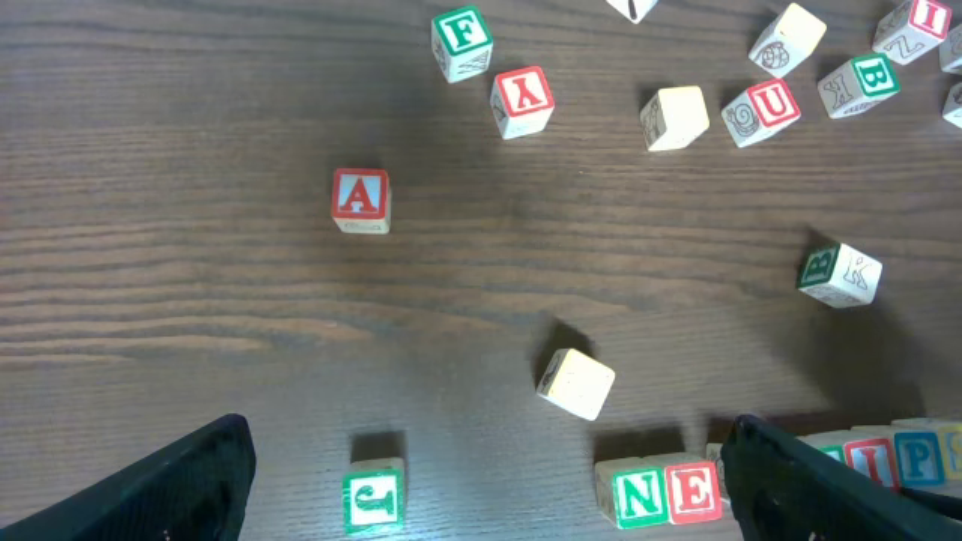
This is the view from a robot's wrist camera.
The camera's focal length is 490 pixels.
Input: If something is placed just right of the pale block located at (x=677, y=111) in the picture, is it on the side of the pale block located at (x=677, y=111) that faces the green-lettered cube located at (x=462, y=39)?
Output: no
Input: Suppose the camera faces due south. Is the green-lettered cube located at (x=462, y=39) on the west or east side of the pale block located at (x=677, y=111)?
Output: east
